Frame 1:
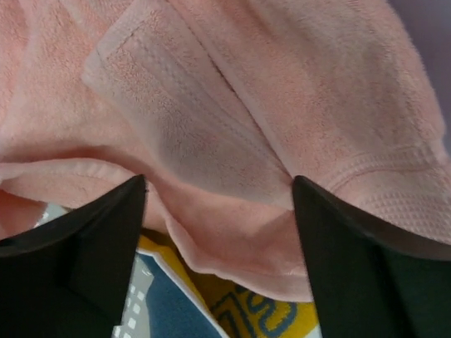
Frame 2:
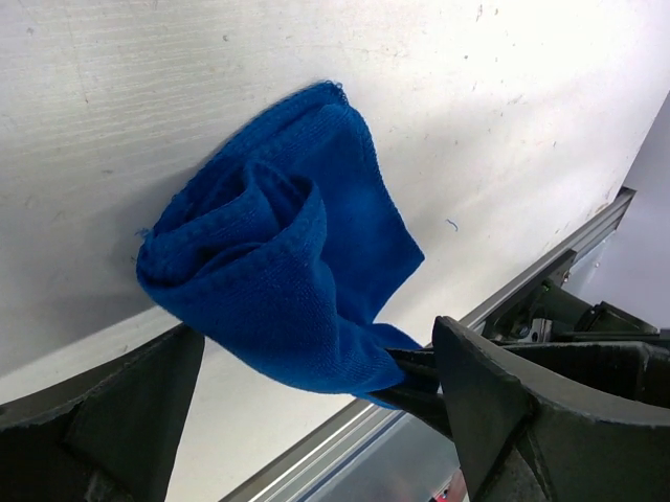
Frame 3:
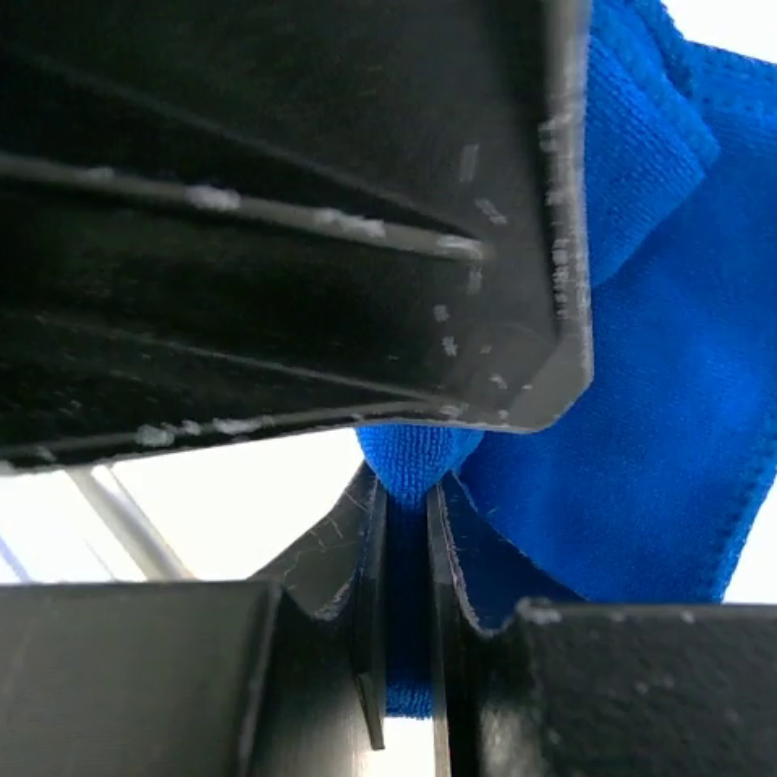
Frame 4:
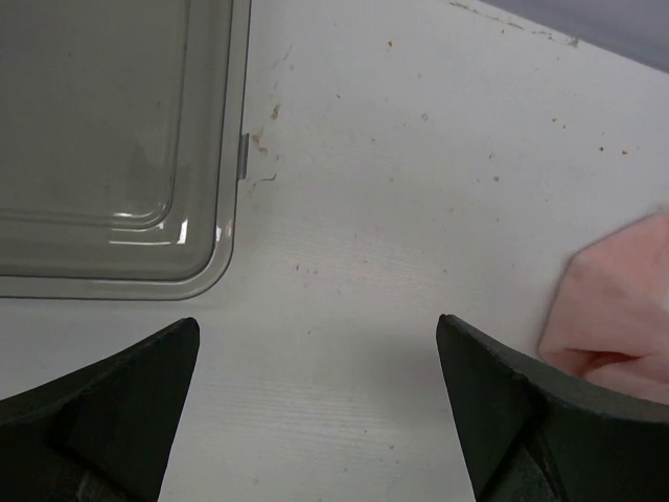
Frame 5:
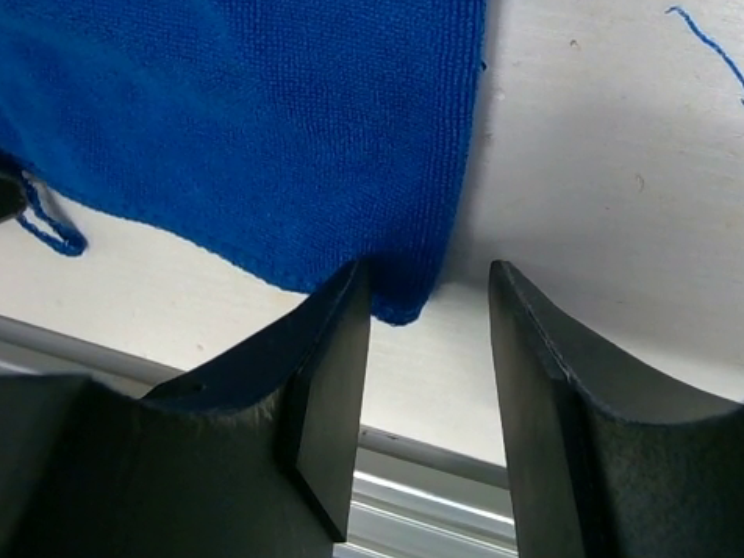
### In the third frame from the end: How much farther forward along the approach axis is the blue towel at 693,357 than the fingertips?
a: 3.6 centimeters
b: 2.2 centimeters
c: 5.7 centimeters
b

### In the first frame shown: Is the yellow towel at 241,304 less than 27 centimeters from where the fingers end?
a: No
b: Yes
b

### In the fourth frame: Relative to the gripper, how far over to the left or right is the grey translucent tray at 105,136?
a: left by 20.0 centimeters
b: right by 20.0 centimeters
a

